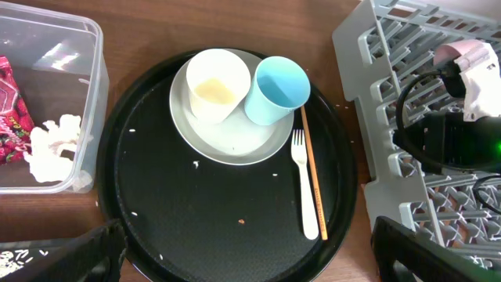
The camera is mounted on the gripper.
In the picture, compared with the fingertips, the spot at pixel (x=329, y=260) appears lower.
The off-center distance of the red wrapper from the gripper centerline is 27 cm left.
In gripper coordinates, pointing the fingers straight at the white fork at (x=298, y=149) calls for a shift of 7 cm right and 11 cm down.
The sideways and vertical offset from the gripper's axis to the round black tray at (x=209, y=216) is 5 cm left and 16 cm down.
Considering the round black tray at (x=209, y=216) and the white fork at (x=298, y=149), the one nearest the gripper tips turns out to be the round black tray.
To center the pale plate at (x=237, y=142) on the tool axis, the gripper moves 2 cm left and 9 cm down.
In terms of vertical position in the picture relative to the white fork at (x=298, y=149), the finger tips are further down.
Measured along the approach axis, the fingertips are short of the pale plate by 26 cm.
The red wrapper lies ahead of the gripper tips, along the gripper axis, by 20 cm.
